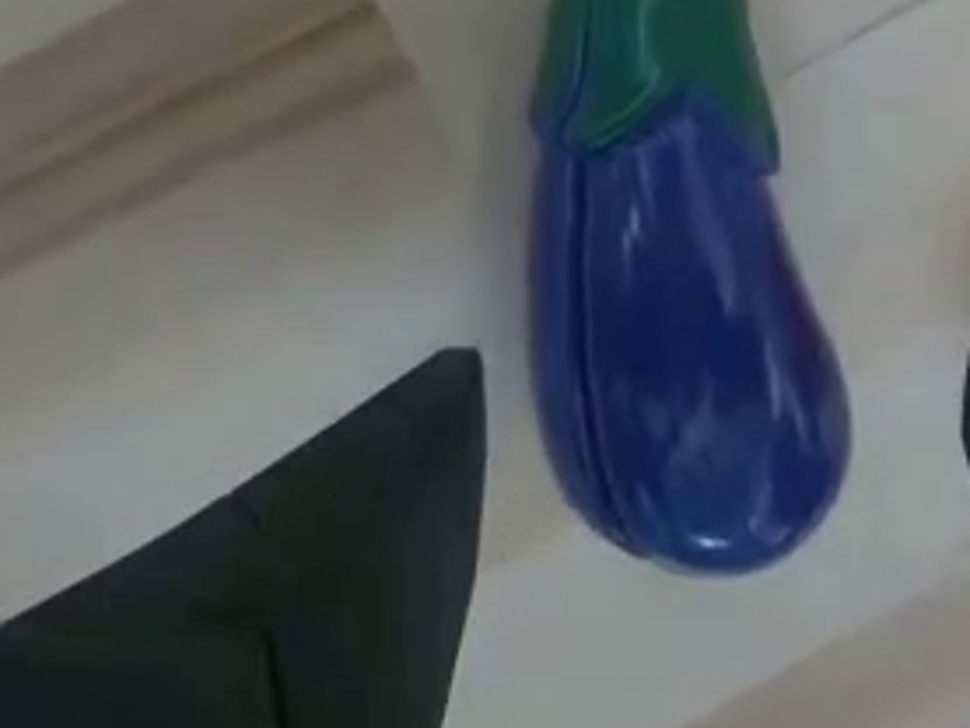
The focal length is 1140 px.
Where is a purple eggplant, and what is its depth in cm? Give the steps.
Position in the image: (681, 355)
Opposite edges: (533, 280), (777, 218)
Apparent size = sqrt((777 - 533)^2 + (280 - 218)^2) = 252 px
Real size ≈ 2.7 cm
Depth = focal length * real size / apparent size = 1140 * 2.7 / 252 = 12.2 cm
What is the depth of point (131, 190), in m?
0.124
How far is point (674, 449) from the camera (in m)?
0.118
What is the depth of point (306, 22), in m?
0.123
